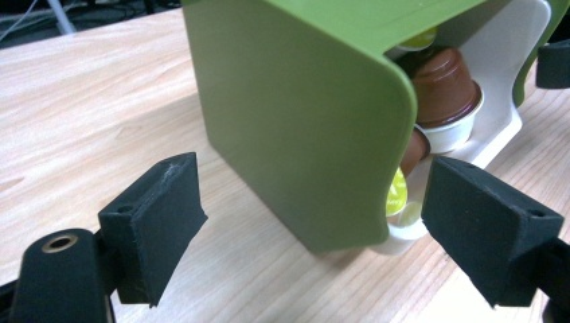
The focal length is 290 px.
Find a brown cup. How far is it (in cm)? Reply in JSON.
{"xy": [448, 92], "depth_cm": 16.0}
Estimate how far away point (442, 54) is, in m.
0.16
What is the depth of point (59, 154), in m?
0.21
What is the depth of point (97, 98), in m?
0.26
